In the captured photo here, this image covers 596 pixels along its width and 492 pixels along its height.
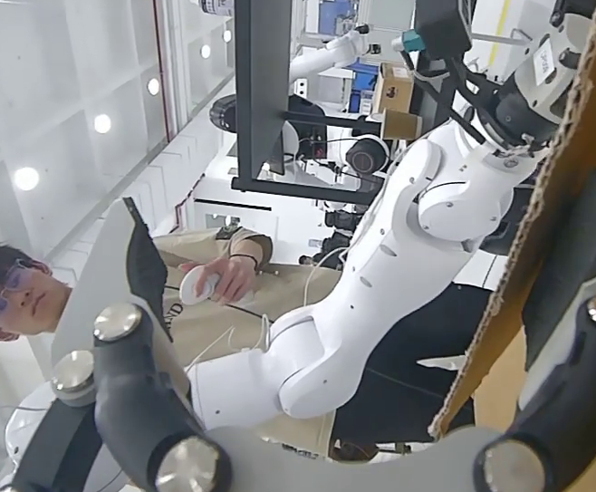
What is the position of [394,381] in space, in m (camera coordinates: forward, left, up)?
(0.898, -0.182, -0.268)

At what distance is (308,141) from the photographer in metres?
1.461

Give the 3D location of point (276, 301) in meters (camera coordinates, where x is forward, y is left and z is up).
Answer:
(0.946, 0.045, -0.118)

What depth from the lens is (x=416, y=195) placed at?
1.323ft

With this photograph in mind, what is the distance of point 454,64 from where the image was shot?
282 mm

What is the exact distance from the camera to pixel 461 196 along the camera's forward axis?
36.8cm

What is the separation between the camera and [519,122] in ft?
0.972

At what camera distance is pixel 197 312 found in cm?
95.6

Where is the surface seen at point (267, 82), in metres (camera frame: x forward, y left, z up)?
(0.806, 0.067, 0.290)

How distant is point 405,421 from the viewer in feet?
2.959

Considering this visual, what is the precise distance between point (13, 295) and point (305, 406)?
2.632ft

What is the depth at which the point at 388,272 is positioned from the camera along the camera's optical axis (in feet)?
1.477

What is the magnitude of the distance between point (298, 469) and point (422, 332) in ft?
2.877

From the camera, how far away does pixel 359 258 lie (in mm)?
474
